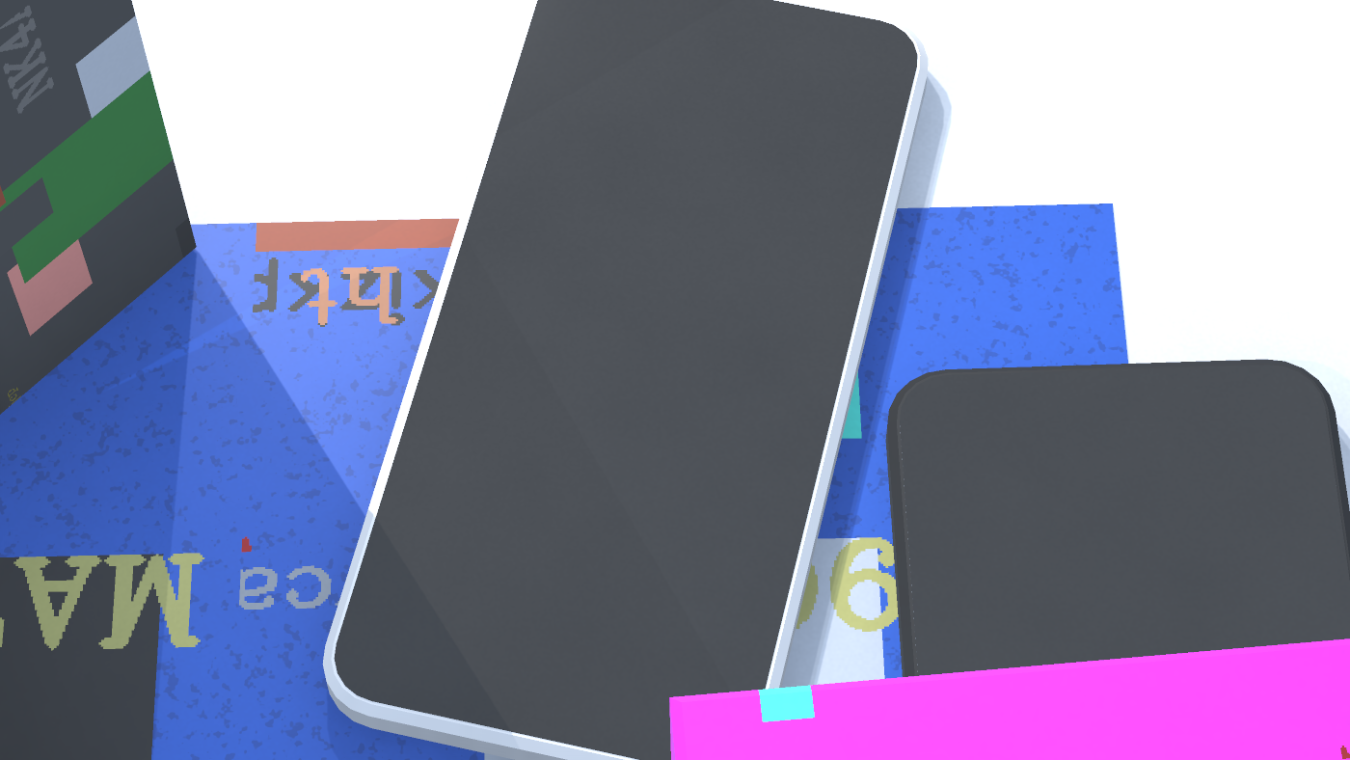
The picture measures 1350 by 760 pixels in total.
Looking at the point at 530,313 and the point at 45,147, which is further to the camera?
the point at 530,313

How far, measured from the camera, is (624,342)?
22.12 inches

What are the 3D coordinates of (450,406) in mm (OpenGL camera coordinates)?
(-37, -4, -556)

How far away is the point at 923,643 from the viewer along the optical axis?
0.535 metres

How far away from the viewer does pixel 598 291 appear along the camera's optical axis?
0.567 meters

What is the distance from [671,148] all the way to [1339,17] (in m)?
0.126

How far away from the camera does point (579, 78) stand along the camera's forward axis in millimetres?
587

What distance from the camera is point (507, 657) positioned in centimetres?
53.4

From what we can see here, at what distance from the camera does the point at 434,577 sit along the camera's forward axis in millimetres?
541

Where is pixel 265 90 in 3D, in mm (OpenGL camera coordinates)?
(-73, 52, -597)

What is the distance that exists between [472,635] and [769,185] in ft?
0.322

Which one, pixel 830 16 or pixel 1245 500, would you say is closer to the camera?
pixel 1245 500

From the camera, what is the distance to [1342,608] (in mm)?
537

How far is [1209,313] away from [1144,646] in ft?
0.226

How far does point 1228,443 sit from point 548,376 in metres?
0.114

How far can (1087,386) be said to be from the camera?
55.7 centimetres

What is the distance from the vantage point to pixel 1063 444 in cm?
55.2

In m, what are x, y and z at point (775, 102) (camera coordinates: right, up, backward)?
(0.018, 0.049, -0.585)

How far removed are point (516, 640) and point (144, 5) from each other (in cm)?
14.9
